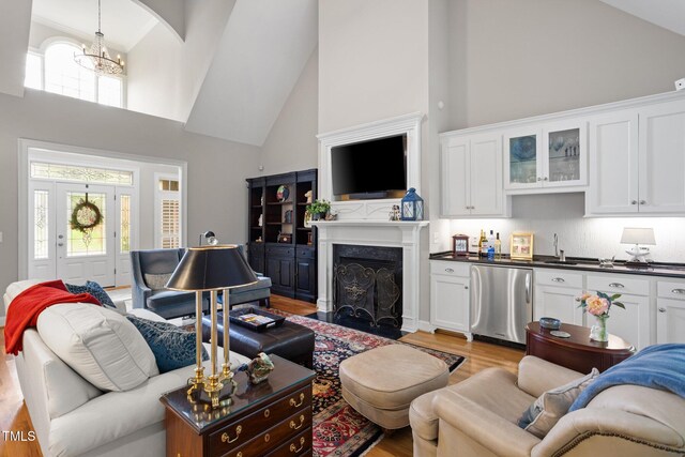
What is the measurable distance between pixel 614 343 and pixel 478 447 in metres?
1.53

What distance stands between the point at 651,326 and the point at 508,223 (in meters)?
1.69

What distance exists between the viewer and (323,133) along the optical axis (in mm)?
5195

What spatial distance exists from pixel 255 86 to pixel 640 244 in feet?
20.6

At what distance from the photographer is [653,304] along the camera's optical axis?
2.91m

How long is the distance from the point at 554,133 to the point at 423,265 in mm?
2072

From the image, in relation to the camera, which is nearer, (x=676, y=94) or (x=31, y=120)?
(x=676, y=94)

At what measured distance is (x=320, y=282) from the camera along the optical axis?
5234mm

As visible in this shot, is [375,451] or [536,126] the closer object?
[375,451]

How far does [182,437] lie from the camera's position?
133cm

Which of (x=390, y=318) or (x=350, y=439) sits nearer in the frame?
(x=350, y=439)

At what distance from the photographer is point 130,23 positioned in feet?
22.0

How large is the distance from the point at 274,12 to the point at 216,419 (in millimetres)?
6212

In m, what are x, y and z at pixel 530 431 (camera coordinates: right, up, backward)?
(0.72, -0.78, -1.29)

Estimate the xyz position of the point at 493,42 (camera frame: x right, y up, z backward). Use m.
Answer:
(1.96, 2.41, -4.32)

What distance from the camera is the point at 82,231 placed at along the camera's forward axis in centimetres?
682

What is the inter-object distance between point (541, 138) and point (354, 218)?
2.49 m

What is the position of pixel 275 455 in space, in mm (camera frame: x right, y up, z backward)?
(-303, -1029, -1515)

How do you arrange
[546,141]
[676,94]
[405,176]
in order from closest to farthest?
[676,94], [546,141], [405,176]

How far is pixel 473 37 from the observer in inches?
176

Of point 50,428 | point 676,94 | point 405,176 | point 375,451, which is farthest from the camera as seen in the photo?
point 405,176

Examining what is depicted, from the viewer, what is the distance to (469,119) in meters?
4.52

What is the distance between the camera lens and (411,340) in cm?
393
